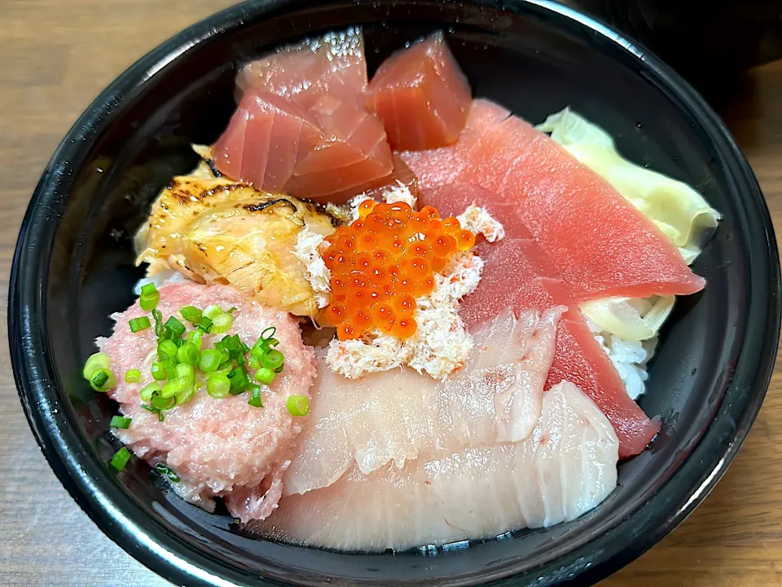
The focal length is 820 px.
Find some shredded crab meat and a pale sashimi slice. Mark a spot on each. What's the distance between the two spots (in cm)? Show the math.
Shredded crab meat: pixel (430, 335), depth: about 19.1 cm
Pale sashimi slice: pixel (466, 489), depth: about 18.0 cm
Difference across the image: about 3.4 cm
Depth difference = 19.1 - 18.0 = 1.1 cm
Distance = sqrt(difference across the image^2 + depth difference^2) = sqrt(3.4^2 + 1.1^2) = 3.6 cm
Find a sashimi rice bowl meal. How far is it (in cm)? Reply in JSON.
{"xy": [396, 306], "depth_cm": 19.2}
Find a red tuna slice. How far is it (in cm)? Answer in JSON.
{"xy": [543, 292], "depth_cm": 19.7}
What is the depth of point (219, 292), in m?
0.19
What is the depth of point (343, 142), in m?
0.21
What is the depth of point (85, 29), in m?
0.27
